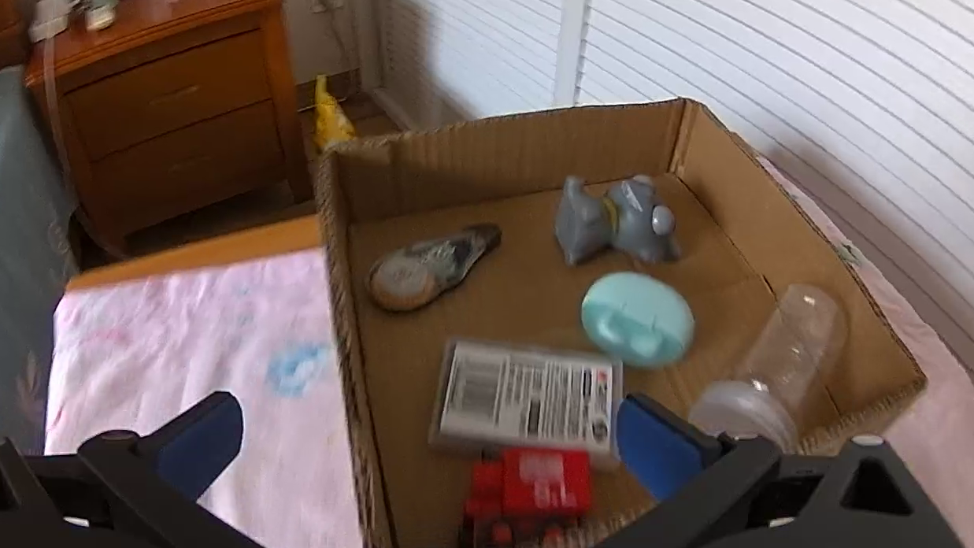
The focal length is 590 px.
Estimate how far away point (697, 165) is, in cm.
37.3
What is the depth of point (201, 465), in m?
0.111
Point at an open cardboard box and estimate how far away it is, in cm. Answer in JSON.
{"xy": [350, 328], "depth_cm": 25.2}
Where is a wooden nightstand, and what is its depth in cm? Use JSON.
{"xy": [169, 109], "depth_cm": 97.1}
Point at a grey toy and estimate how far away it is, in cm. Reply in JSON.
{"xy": [621, 226], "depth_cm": 32.2}
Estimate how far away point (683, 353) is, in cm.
27.2
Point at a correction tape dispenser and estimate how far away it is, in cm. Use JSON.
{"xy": [431, 264], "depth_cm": 32.9}
